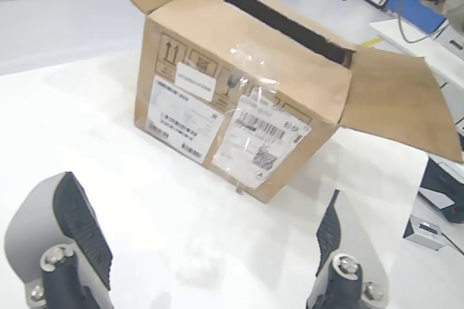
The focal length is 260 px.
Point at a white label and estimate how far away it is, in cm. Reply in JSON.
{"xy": [184, 122], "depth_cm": 33.9}
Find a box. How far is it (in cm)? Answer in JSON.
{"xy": [243, 83], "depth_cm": 26.7}
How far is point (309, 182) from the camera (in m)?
0.438
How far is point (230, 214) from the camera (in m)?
0.351
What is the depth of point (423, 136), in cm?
24.4
